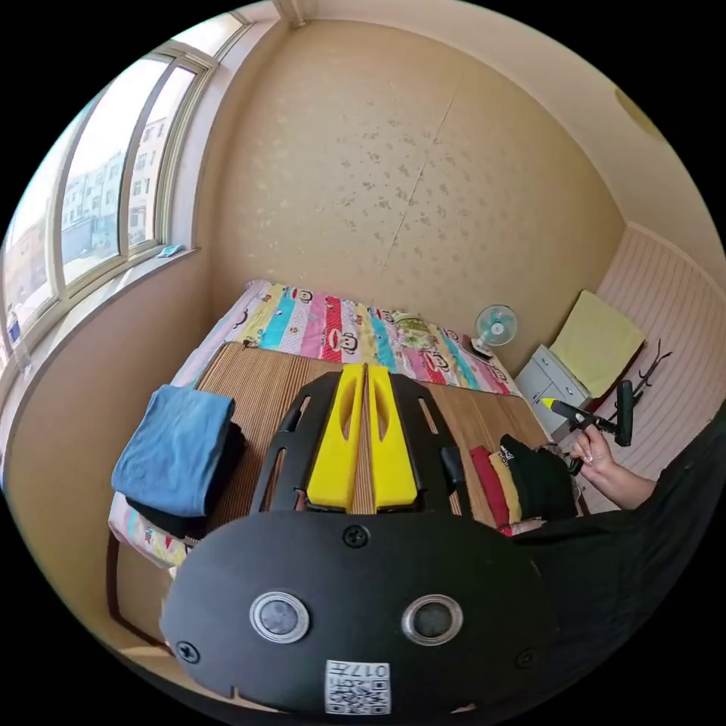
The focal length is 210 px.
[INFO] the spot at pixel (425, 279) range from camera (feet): 6
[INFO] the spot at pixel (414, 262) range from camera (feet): 5
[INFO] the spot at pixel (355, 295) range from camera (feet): 6
